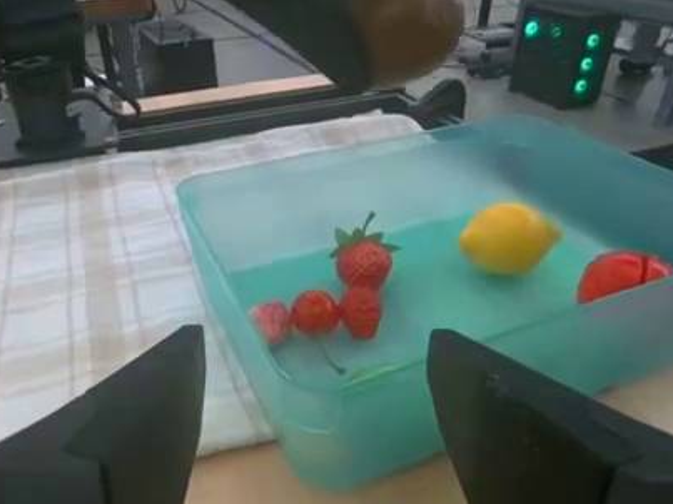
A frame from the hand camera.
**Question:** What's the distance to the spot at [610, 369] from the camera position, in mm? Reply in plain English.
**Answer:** In this image, the depth of the spot at [610, 369] is roughly 258mm.

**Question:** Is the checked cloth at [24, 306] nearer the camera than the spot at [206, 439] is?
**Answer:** no

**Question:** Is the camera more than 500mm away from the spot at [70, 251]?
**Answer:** no

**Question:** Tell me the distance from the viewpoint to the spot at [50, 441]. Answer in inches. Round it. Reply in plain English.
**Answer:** The camera is separated from the spot at [50, 441] by 2in.

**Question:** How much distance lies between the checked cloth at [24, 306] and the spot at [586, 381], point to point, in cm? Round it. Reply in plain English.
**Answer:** Straight-line distance, the checked cloth at [24, 306] to the spot at [586, 381]: 31cm.

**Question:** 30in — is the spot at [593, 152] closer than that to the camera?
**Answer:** yes

